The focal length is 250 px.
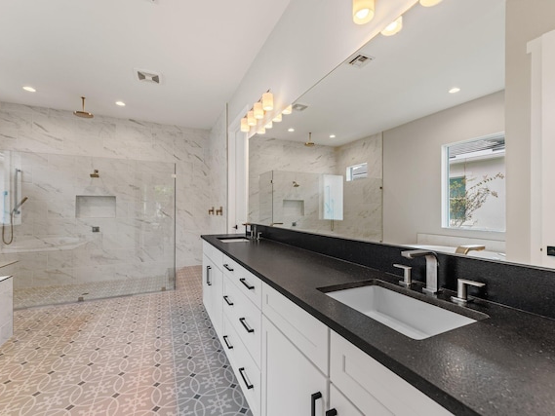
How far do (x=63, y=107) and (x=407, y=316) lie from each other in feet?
16.8

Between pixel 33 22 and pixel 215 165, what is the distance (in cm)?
263

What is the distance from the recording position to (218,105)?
3.81m

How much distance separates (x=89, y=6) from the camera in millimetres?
1975

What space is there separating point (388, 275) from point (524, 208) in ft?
1.95

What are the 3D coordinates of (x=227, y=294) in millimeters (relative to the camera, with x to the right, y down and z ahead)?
(-354, 620, 1806)

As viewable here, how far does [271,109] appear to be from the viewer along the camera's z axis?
2347 millimetres

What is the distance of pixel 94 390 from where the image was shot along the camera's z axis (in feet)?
5.36

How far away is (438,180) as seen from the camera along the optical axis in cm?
101

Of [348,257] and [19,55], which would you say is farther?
[19,55]

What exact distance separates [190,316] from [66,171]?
3040 millimetres

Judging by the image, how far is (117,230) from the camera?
13.4 ft

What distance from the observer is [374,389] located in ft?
1.90

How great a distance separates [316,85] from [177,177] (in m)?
3.73

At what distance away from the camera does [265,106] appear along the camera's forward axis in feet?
7.58

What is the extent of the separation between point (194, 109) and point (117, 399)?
362 centimetres

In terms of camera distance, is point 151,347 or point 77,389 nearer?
point 77,389

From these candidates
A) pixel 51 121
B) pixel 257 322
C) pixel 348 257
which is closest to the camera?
pixel 257 322

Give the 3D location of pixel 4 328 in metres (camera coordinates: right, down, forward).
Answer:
(-2.36, 1.05, 2.22)

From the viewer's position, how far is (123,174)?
4.13 meters

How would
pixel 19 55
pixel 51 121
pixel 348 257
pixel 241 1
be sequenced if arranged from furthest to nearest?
pixel 51 121 → pixel 19 55 → pixel 241 1 → pixel 348 257

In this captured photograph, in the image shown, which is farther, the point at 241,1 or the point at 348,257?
the point at 241,1

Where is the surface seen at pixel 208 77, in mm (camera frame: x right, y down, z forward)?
(-826, -1563, 3033)
